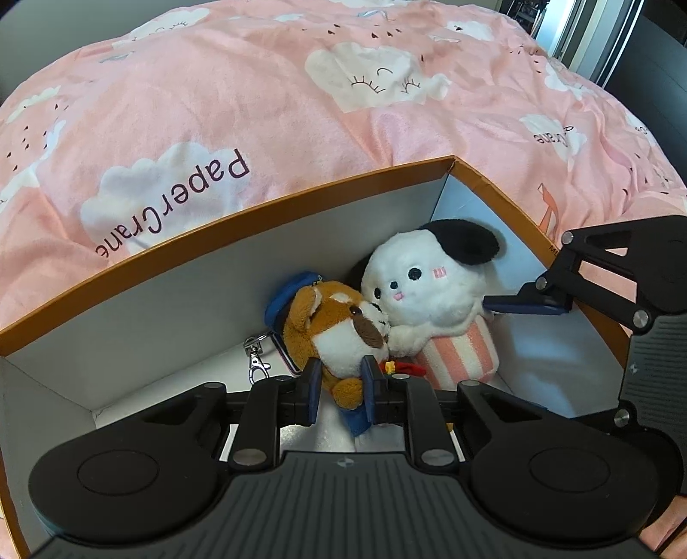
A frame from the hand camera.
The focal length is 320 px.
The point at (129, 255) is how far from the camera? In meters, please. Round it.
Around 0.23 m
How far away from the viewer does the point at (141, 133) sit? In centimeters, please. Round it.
Around 22 cm
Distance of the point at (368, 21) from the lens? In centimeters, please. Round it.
Around 49 cm
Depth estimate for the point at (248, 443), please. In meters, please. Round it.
Around 0.07 m
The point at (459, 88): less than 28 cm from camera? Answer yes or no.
No
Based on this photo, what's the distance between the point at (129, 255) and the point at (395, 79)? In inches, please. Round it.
Around 15 in
